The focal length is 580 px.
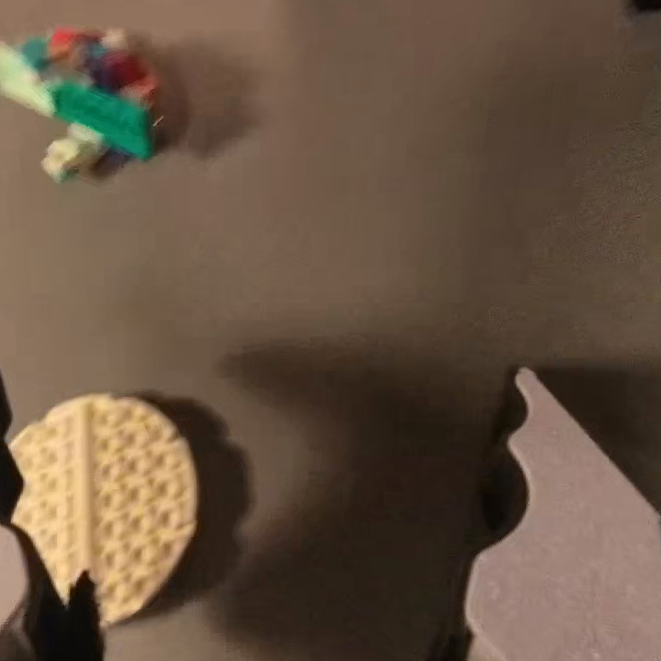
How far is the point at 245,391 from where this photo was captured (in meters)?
0.164

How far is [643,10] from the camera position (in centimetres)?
21.2

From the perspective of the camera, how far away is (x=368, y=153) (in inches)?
7.86

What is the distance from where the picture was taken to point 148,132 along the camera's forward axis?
191 millimetres

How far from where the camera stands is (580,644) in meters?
0.068

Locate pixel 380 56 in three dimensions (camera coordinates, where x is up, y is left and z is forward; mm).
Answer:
(91, -14, 219)

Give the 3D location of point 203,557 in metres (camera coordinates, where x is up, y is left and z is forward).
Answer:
(-0.061, 0.034, 0.142)

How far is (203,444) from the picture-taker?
0.157 meters

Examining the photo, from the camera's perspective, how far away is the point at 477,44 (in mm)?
215

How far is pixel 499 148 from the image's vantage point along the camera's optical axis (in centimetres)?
19.3

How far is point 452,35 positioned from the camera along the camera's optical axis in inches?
8.61

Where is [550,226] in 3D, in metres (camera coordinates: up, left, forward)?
(0.026, -0.059, 0.178)
